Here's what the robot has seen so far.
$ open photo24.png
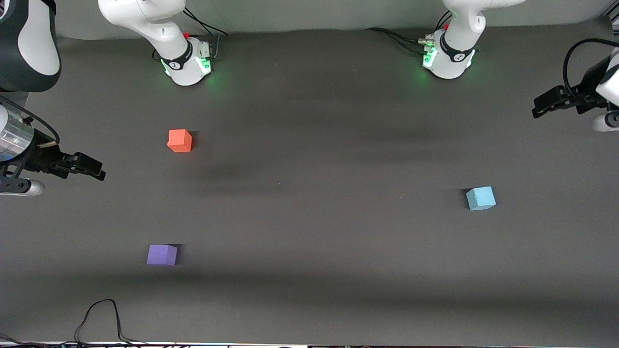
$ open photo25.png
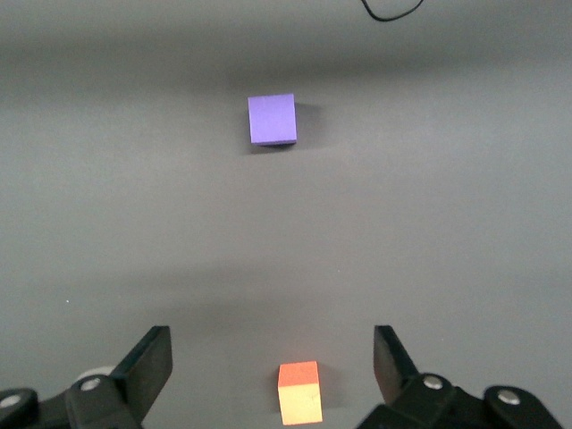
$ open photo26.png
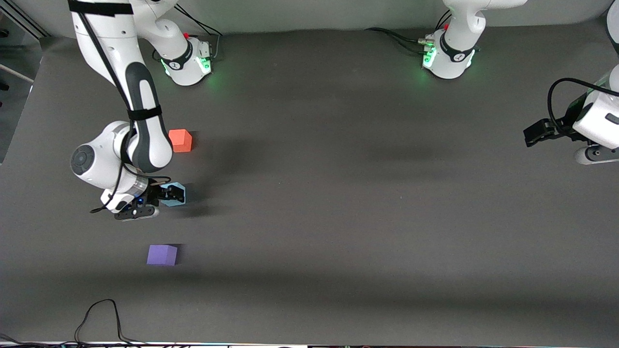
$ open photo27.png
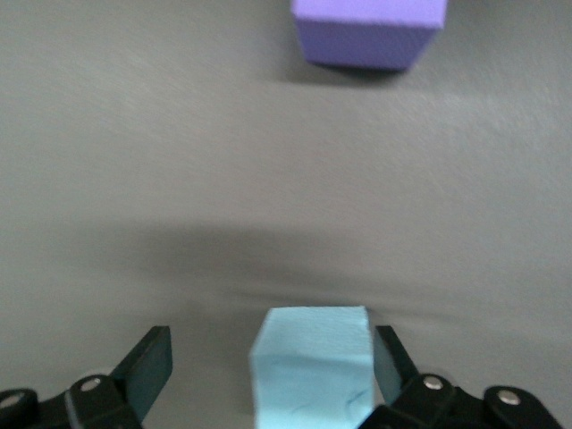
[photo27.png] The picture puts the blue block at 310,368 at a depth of 0.163 meters.
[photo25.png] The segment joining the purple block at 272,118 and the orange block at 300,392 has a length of 0.393 meters.
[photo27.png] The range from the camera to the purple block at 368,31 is 0.152 meters.
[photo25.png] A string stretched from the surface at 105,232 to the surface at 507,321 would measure 0.650 meters.
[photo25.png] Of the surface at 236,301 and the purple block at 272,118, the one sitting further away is the surface at 236,301.
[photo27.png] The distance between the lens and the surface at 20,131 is 0.230 meters.
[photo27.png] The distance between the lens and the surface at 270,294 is 0.220 meters.
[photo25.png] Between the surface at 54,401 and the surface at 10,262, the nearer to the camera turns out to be the surface at 54,401.
